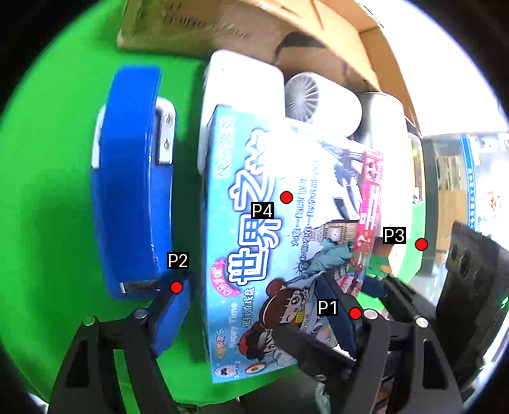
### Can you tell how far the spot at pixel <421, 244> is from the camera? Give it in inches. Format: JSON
{"result_in": 17.3}

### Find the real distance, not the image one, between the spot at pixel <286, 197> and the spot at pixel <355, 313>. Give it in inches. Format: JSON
{"result_in": 2.7}

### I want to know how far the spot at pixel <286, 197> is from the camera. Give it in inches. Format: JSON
{"result_in": 4.0}

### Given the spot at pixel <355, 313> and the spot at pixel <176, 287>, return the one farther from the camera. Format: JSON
{"result": "spot at pixel <176, 287>"}

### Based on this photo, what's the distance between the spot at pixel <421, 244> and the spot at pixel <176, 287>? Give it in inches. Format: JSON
{"result_in": 26.1}

